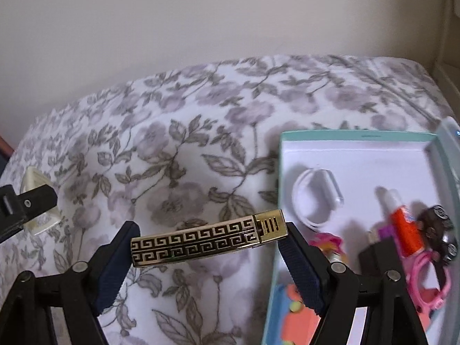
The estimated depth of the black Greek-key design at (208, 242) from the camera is 3.8 in.
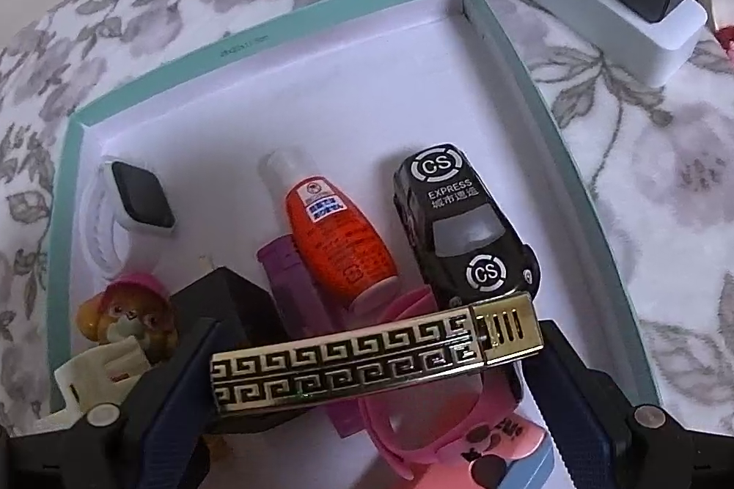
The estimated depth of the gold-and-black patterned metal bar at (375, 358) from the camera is 3.9 in.
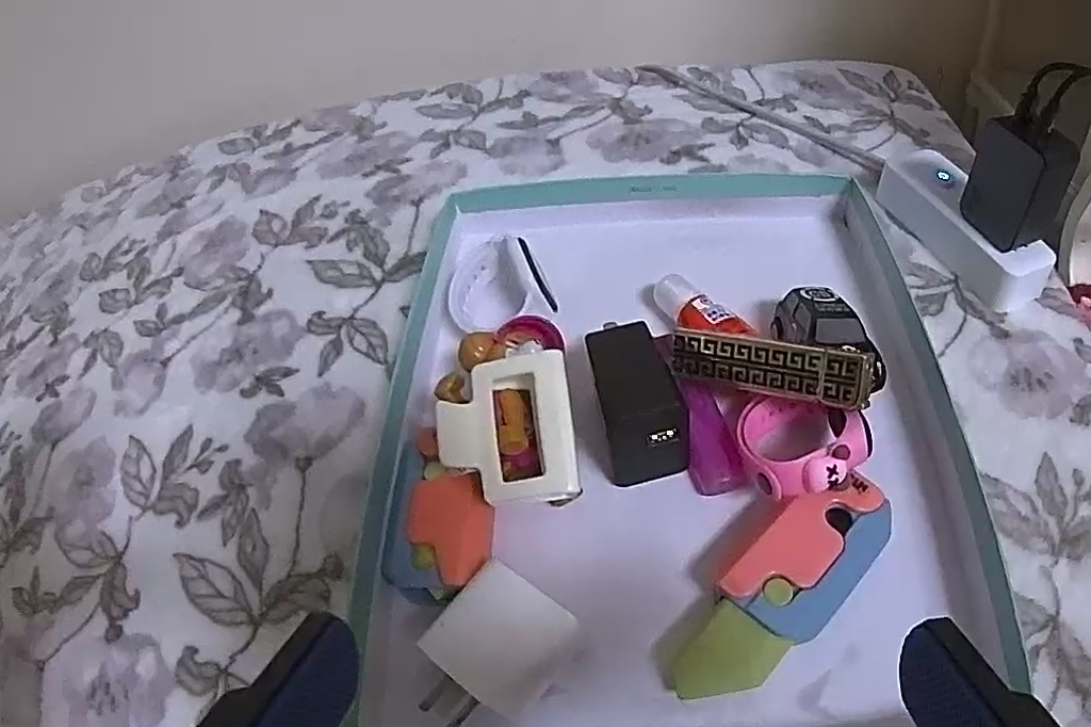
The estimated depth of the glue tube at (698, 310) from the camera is 11.2 in.
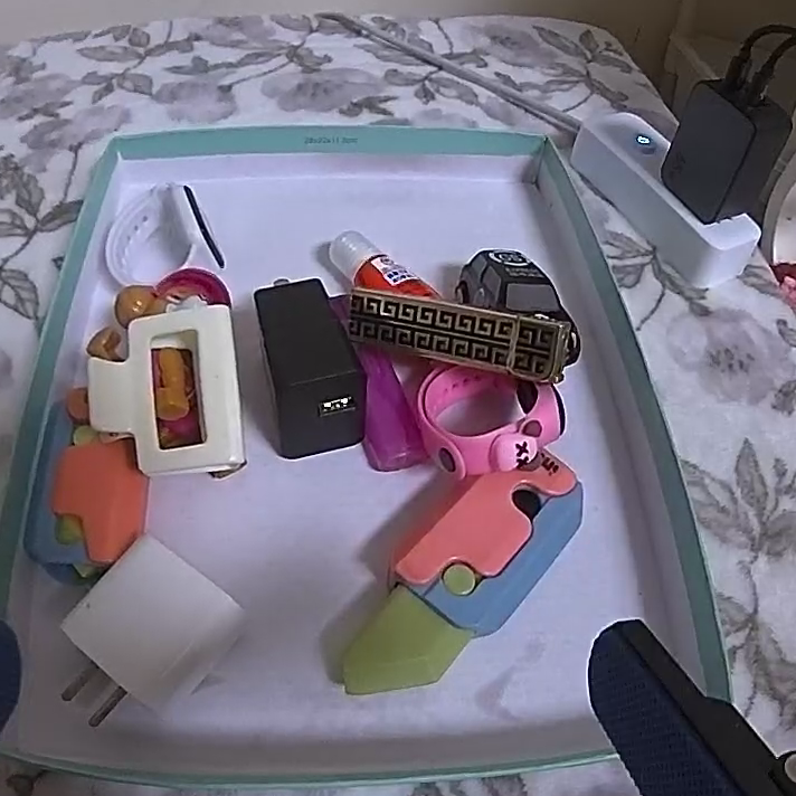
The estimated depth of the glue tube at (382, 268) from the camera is 10.7 in.
